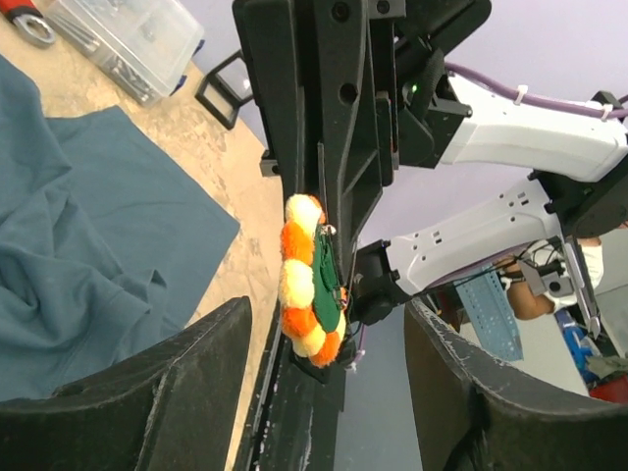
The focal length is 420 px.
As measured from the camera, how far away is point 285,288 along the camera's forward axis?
142 millimetres

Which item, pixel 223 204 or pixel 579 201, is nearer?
pixel 579 201

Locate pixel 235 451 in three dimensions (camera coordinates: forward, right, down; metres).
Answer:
(0.404, -0.073, 0.204)

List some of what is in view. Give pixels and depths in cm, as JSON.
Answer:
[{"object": "brooch", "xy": [304, 280], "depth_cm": 14.3}]

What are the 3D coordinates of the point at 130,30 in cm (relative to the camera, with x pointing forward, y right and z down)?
(49.8, -20.8, -23.3)

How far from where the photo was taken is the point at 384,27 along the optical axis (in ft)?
0.653

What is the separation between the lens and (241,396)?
44.3 cm

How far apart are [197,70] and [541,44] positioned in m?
0.524

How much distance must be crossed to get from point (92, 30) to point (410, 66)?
35.9 centimetres

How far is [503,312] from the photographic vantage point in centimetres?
107.8

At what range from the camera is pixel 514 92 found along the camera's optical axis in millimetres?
352

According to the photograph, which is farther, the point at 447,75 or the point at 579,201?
the point at 579,201

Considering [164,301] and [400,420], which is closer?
[164,301]

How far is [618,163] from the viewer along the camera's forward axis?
1.234 ft

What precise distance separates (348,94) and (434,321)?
0.114 metres

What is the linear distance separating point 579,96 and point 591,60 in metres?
0.057

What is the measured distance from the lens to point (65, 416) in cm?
5.2

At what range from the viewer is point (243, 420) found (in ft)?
1.410
